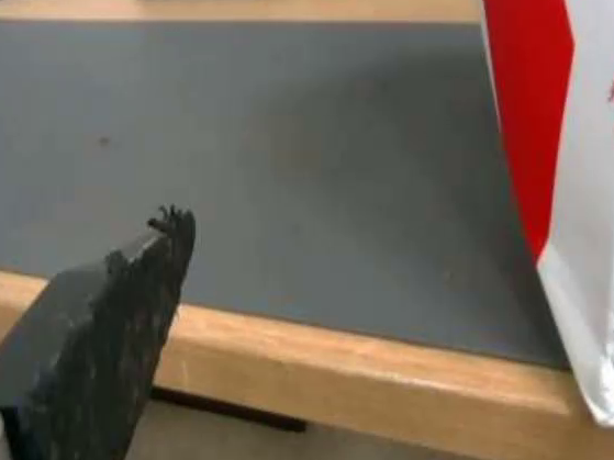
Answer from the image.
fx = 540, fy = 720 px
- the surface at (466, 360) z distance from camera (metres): 0.21
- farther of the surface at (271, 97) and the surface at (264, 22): surface at (264, 22)
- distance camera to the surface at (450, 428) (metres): 0.21
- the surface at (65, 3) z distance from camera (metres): 0.85
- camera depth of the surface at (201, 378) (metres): 0.24
